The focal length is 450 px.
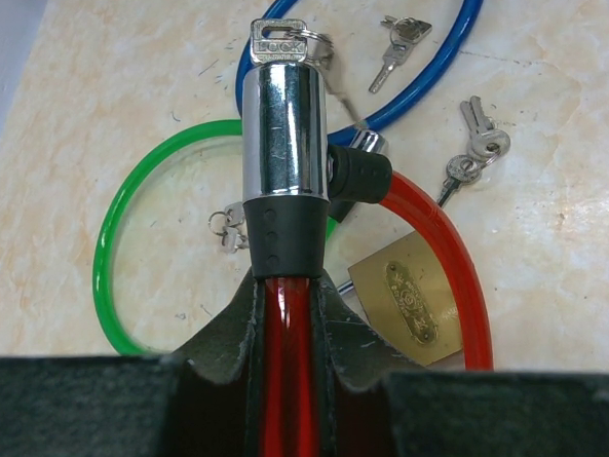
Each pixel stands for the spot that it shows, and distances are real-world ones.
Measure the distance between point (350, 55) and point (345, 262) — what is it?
15.7cm

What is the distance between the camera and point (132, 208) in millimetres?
392

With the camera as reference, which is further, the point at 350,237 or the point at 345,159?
the point at 350,237

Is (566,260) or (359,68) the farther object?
(359,68)

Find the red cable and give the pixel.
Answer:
[289,388]

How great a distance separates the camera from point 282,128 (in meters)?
0.118

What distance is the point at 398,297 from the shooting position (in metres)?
0.234

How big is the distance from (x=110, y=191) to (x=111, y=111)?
10.3 cm

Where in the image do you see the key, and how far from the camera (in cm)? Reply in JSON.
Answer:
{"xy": [278, 40], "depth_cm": 12.9}

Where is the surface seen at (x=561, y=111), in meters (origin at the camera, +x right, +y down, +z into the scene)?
(0.139, -0.063, 0.241)

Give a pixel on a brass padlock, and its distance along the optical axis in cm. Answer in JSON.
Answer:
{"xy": [409, 300], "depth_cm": 23.2}

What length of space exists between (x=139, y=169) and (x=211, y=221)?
8.7cm

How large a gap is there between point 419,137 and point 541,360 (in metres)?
0.142

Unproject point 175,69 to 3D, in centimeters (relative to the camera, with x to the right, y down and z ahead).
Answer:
(-12.8, -15.7, 43.1)

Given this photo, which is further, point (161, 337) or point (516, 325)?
point (161, 337)

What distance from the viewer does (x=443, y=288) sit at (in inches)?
8.89

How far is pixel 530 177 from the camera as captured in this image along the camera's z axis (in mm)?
238

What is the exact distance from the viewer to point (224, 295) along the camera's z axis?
1.025ft

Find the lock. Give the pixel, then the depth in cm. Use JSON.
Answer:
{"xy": [284, 130], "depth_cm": 11.8}

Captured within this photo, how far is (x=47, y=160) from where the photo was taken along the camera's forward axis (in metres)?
0.497

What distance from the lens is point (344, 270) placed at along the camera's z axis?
274 millimetres
